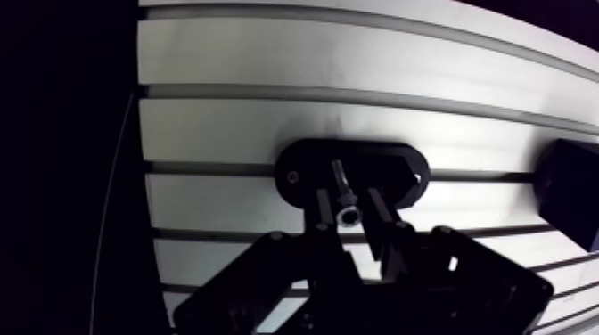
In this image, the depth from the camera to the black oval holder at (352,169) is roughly 211 millimeters.
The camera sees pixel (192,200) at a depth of 224 millimeters.
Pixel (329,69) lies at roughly 201 millimeters from the camera.
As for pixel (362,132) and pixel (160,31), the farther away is pixel (362,132).
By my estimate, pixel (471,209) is 242 millimeters from the camera.
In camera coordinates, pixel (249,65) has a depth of 198 millimeters.
